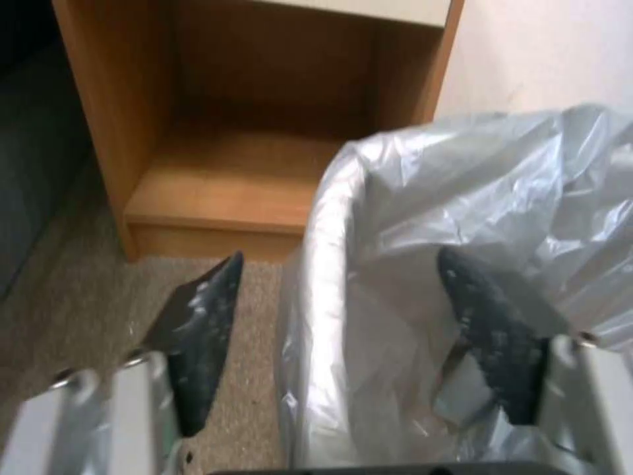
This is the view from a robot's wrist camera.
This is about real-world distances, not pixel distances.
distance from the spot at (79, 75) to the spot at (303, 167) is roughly 0.30 meters
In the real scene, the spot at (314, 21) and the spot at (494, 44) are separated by 0.39 meters, point to point.
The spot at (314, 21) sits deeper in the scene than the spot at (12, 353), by 0.21 meters.
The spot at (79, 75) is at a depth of 0.33 meters.
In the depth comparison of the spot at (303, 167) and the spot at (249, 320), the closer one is the spot at (249, 320).
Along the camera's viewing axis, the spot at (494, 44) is 0.67 meters out.
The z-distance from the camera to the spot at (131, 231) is 0.43 meters.
